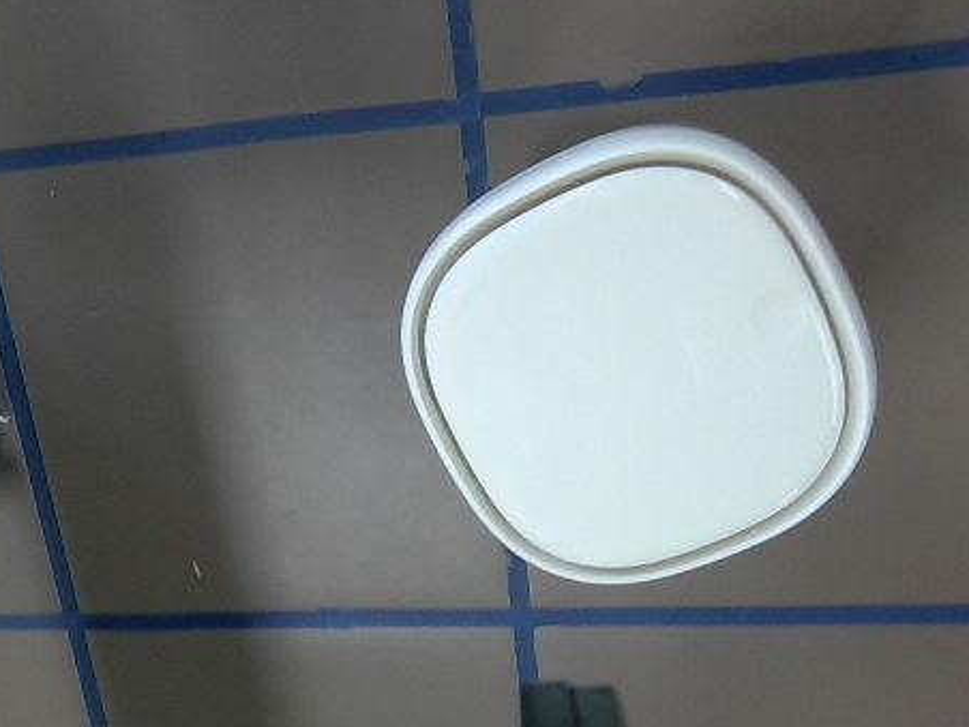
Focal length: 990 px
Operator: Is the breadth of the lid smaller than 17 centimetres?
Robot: Yes.
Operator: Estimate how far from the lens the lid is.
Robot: Approximately 28.8 centimetres.
